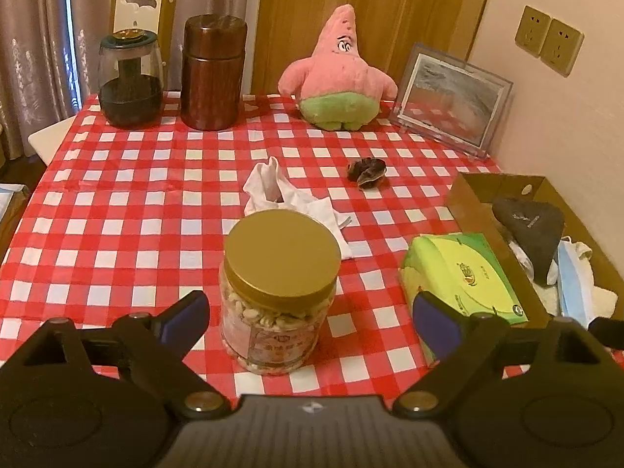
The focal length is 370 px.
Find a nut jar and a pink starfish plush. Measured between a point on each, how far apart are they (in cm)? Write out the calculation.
Nut jar: pixel (280, 289), depth ≈ 25.9 cm
Pink starfish plush: pixel (339, 73), depth ≈ 62.4 cm
Gap across the image ≈ 30.7 cm
Depth gap = 62.4 - 25.9 = 36.5 cm
Straight-line distance = √(gap across the image² + depth gap²) = √(30.7² + 36.5²) = 47.7 cm
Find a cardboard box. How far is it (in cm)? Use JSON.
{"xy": [471, 203], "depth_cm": 50.4}
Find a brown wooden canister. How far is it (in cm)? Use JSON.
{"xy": [213, 73], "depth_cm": 57.5}
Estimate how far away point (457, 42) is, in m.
0.757
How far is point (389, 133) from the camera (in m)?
0.722
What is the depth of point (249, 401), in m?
0.061
